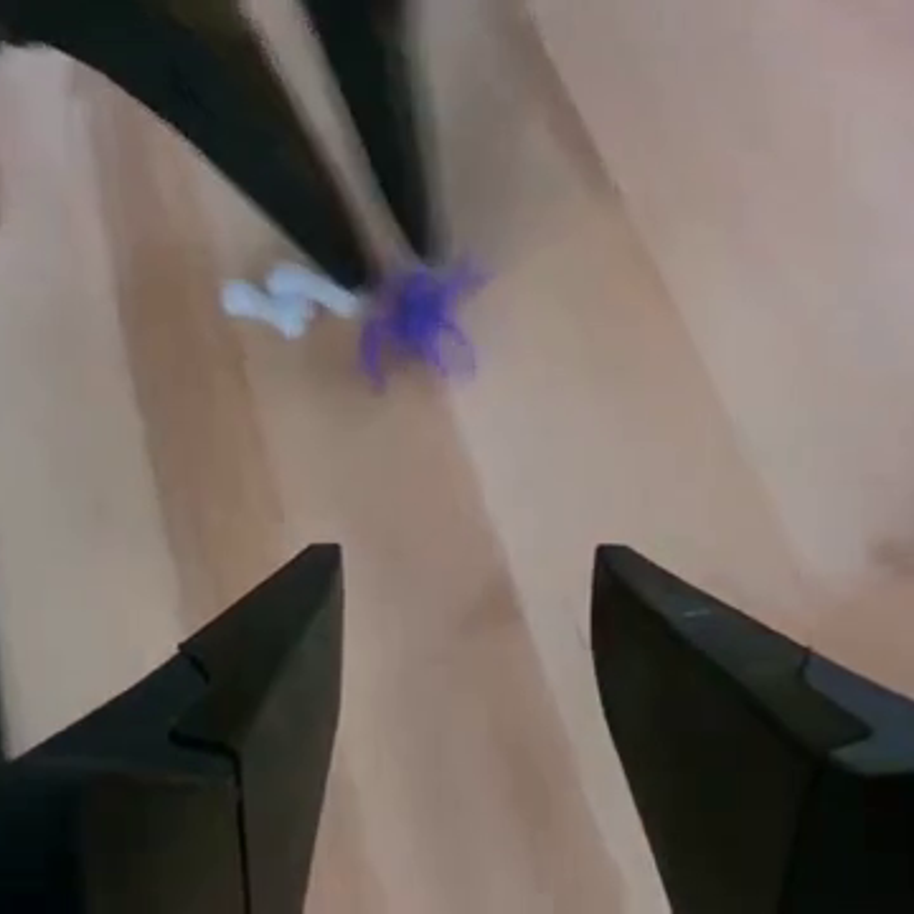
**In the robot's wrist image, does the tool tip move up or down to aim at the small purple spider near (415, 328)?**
up

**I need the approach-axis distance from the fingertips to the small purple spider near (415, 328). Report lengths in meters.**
0.076

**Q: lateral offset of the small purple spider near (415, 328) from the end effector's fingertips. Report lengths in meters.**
left 0.009

